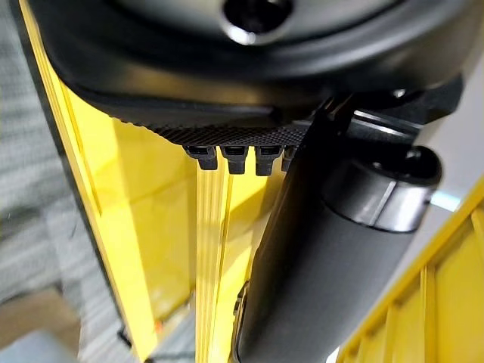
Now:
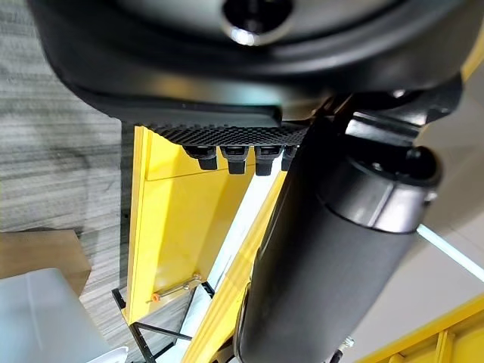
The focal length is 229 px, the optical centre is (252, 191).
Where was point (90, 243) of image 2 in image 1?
[75, 295]
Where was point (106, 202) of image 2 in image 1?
[76, 248]
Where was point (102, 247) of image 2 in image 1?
[89, 294]
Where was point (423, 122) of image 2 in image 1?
on the gripper
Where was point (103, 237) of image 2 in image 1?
[87, 284]
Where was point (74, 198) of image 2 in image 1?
[41, 255]
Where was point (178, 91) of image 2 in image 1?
on the gripper
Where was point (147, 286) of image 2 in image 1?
[146, 317]
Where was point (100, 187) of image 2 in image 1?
[64, 235]
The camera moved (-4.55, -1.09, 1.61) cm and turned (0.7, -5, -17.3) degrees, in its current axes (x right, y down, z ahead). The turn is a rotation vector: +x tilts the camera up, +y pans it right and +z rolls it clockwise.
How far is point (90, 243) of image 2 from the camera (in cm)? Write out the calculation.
Same point in image 1: (75, 295)
Lens distortion: small
Without the rotation = (75, 295) rotated by (-0.7, 5, 17.3) degrees = (83, 240)
Disparity in x = 83 - 90 = -7 px, too small to triangulate
Estimated depth: about 102.9 cm
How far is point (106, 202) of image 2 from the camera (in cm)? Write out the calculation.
Same point in image 1: (76, 248)
Lens distortion: small
Without the rotation = (76, 248) rotated by (-0.7, 5, 17.3) degrees = (97, 199)
Disparity in x = 97 - 106 = -9 px, too small to triangulate
Estimated depth: about 93.1 cm
